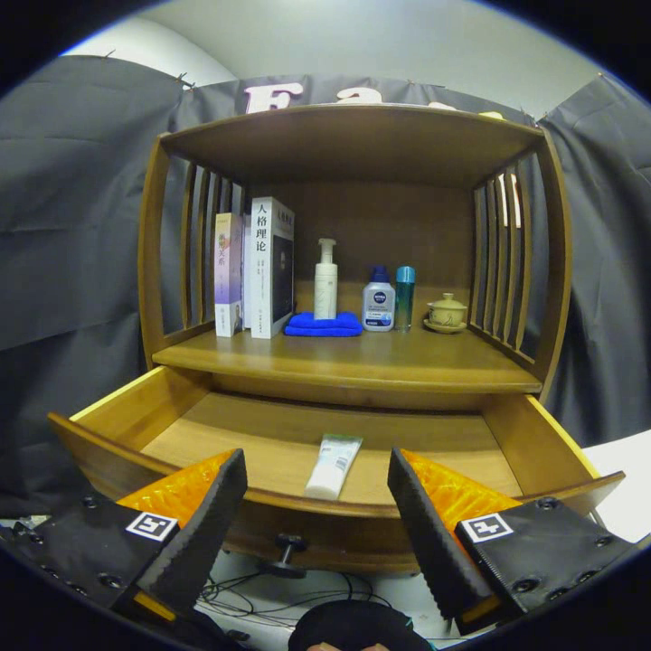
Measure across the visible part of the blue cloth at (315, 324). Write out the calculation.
Actual span ≈ 12.5 cm
Opposite edges: (287, 324), (360, 324)
Span in the image = 360 - 287 = 73 px
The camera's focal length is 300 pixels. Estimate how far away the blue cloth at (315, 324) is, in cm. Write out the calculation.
Distance from the camera = focal length · actual span / span in the image = 300 · 12.5 / 73 = 51.4 cm
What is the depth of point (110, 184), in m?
0.690
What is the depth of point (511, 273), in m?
0.398
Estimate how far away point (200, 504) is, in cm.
8.5
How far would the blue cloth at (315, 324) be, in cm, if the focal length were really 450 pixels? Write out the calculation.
Distance from the camera = focal length · actual span / span in the image = 450 · 12.5 / 73 = 77.1 cm
